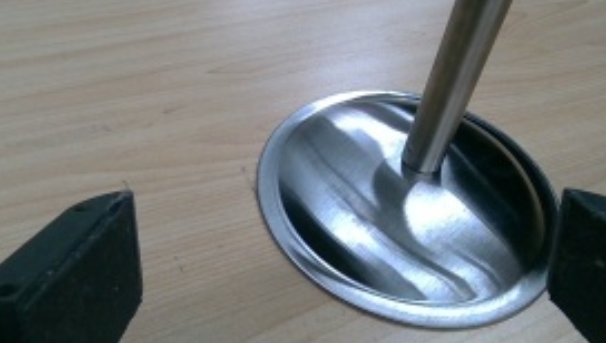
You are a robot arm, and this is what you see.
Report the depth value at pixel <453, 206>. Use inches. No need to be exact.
Approx. 9 inches
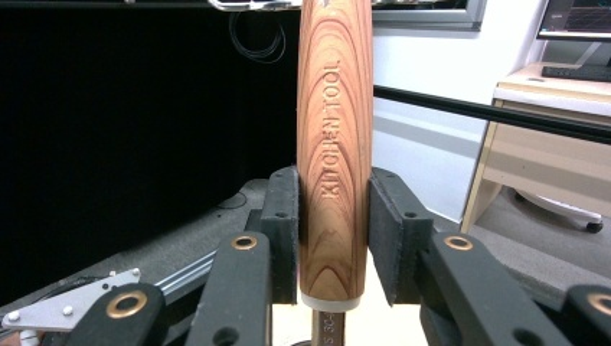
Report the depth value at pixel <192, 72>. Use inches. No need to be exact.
Approx. 49 inches
